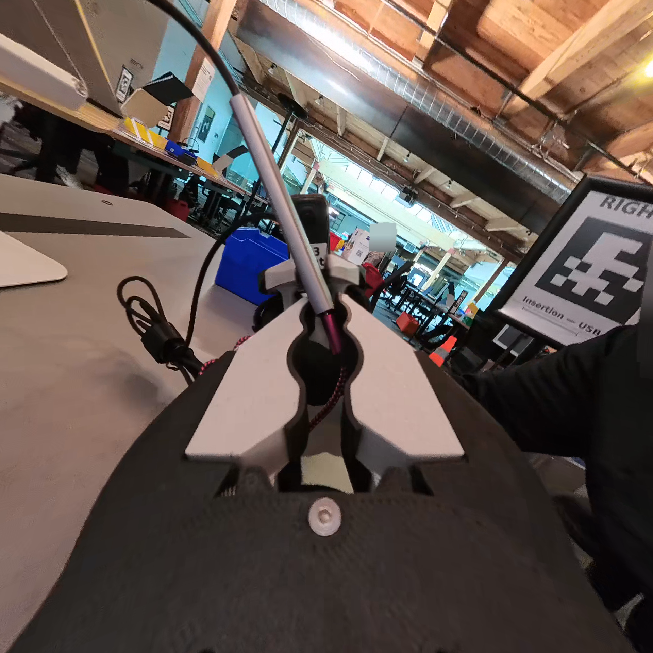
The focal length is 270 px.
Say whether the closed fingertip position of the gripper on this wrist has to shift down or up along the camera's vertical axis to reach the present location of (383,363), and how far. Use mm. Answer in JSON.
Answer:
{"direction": "down", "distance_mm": 27}

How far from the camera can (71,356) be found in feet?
0.713

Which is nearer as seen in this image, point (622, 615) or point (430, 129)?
point (622, 615)

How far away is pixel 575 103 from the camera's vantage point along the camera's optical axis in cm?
311.2

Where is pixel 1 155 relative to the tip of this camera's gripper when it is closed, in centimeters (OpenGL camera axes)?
(-283.7, 147.5, -223.7)

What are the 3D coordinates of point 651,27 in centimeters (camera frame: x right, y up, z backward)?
(254.2, 233.7, -214.3)

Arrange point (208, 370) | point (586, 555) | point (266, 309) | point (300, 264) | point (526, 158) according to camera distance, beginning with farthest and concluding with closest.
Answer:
point (526, 158), point (586, 555), point (266, 309), point (300, 264), point (208, 370)

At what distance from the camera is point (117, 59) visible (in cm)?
492.6

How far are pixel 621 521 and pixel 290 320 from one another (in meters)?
0.375

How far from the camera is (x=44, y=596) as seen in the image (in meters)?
0.113

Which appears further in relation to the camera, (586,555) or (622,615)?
(586,555)

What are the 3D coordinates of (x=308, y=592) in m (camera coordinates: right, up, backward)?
(-0.003, -0.040, -0.041)

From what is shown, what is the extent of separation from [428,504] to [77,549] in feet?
0.211

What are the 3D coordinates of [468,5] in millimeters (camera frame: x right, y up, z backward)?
(1441, 3260, -2780)

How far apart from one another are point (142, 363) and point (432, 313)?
4.870 meters

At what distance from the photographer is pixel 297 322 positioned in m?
0.110

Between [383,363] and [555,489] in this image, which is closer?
[383,363]

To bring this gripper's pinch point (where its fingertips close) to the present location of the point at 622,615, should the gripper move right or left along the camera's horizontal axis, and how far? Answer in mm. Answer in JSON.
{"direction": "right", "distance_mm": 286}

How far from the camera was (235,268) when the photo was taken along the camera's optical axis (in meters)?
0.481

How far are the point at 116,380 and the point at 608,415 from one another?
18.76 inches

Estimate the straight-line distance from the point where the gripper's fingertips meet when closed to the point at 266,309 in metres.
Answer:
0.090

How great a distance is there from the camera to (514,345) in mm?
1970

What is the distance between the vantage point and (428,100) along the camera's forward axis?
10.542ft

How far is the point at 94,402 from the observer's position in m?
0.194

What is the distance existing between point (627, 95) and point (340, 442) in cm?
453.9

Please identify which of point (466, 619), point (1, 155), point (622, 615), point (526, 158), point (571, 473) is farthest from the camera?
point (526, 158)

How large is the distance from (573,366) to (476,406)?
37.9cm
